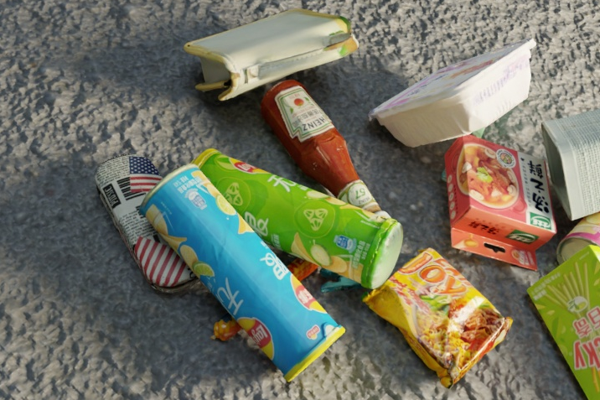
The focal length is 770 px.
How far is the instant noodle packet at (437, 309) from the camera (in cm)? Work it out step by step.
Opposite edges: (398, 269), (483, 357)
Real span ≈ 12.3 cm
Apparent span = √((483 - 398)² + (357 - 269)²) = 122 px
Depth = focal length × real span / apparent span = 770 × 12.3 / 122 = 77.6 cm
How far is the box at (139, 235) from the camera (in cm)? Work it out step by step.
Opposite edges: (120, 155), (167, 293)
Real span ≈ 14.5 cm
Apparent span = √((167 - 120)² + (293 - 155)²) = 146 px
Depth = focal length × real span / apparent span = 770 × 14.5 / 146 = 76.5 cm
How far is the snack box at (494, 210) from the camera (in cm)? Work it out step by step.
Opposite edges: (500, 145), (501, 261)
Real span ≈ 12.7 cm
Apparent span = √((501 - 500)² + (261 - 145)²) = 116 px
Depth = focal length × real span / apparent span = 770 × 12.7 / 116 = 84.3 cm
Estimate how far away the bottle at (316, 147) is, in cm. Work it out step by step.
Opposite edges: (283, 80), (384, 216)
Real span ≈ 18.4 cm
Apparent span = √((384 - 283)² + (216 - 80)²) = 169 px
Depth = focal length × real span / apparent span = 770 × 18.4 / 169 = 83.8 cm
